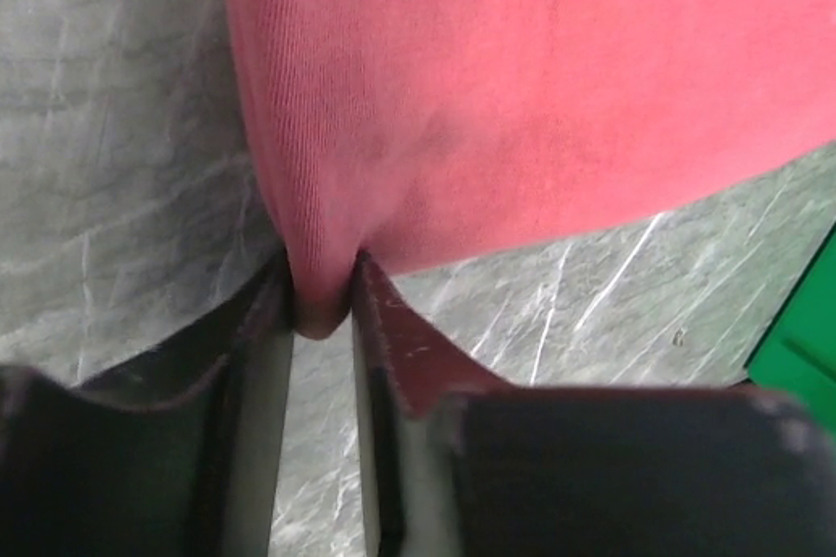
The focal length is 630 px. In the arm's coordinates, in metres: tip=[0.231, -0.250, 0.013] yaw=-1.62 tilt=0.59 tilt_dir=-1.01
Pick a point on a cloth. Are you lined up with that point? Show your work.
Cloth: at (533, 18)
Where the gripper would land: (321, 263)
Error right in the image: about 0.058 m
Error up in the image: about 0.050 m
Image right, in the arm's axes = (cos(yaw), sin(yaw)) = (cos(-1.62), sin(-1.62)) = (-0.049, -0.999)
Image up, in the arm's axes = (-sin(yaw), cos(yaw)) = (0.999, -0.049)
Move = error right * image right + error up * image up = 0.058 * (-0.049, -0.999) + 0.050 * (0.999, -0.049) = (0.047, -0.060) m
New position = tip + move = (0.231, -0.250) + (0.047, -0.060) = (0.278, -0.310) m
Distance to move = sqrt(0.047^2 + (-0.060)^2) = 0.076 m
Lined up (within 0.02 m)? 0.076 >= 0.02, so no
